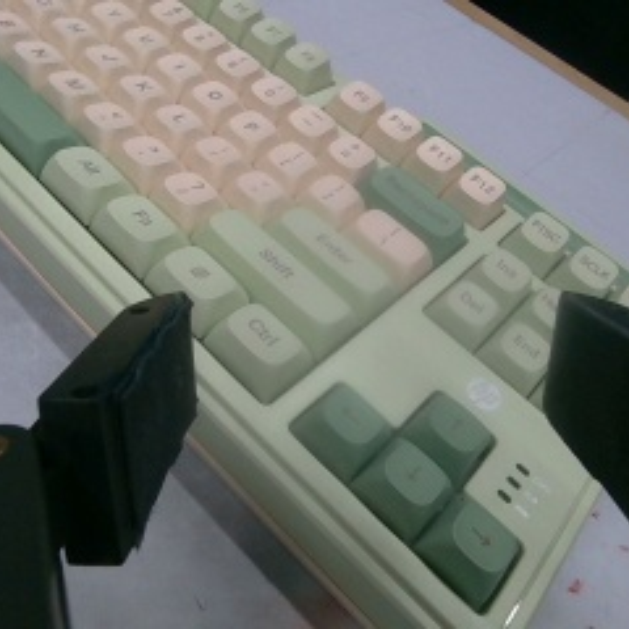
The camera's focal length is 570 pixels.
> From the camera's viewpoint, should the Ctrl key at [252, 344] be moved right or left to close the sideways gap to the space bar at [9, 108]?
left
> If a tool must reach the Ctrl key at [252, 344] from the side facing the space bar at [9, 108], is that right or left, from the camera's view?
left
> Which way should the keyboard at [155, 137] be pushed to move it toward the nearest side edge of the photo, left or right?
left
